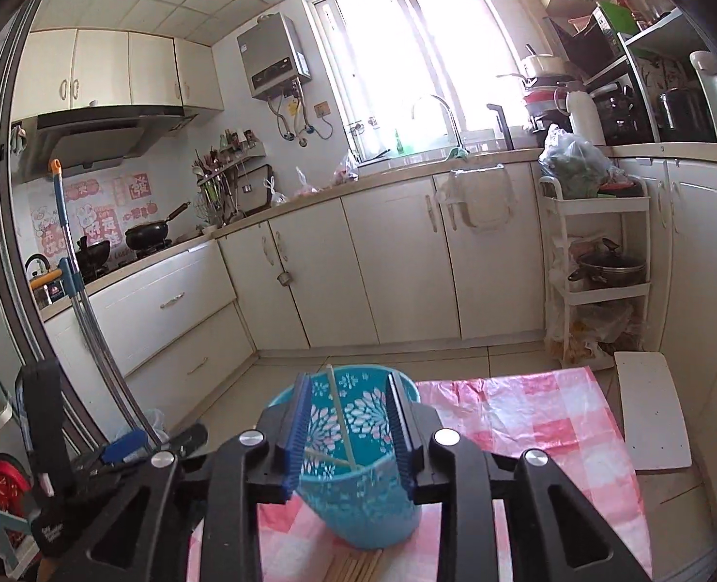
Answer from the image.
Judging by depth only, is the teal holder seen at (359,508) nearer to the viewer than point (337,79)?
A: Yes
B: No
A
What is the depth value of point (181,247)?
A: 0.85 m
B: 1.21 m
B
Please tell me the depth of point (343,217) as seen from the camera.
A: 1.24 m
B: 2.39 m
A
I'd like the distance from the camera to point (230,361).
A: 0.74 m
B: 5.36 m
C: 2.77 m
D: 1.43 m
D
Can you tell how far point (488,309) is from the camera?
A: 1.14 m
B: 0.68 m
A
